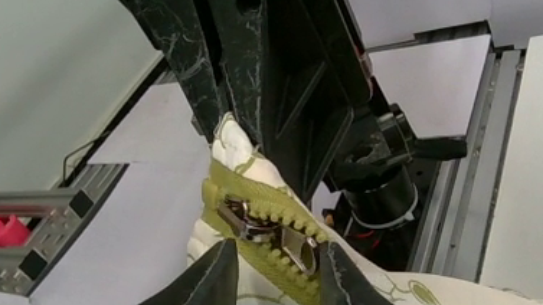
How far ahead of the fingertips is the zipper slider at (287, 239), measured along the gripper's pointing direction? 1.2 centimetres.
